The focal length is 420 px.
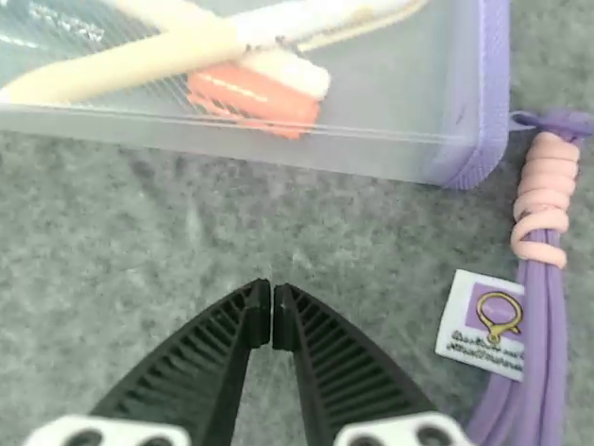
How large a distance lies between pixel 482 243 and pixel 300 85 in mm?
79

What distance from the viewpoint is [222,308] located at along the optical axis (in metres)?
0.115

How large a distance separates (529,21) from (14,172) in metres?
0.185

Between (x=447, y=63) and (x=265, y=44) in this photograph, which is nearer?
(x=265, y=44)

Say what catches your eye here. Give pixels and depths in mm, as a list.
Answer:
- orange-and-white eraser (255, 86): 129 mm
- pink wrap (540, 204): 132 mm
- white tag (484, 324): 131 mm

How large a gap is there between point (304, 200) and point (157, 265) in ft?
0.166

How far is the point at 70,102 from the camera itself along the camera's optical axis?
13.1cm

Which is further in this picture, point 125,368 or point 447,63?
point 447,63

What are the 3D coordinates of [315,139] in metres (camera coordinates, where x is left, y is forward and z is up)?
(-0.006, 0.141, 0.028)

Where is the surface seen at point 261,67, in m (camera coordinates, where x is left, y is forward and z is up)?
(0.011, 0.130, 0.047)

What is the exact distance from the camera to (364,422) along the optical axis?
3.03 inches

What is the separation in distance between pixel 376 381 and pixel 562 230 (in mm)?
84

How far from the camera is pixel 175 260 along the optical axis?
13.4cm

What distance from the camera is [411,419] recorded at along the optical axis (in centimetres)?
7.6

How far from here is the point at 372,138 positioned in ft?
0.469

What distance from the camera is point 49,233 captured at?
13.3cm

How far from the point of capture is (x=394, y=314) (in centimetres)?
13.7
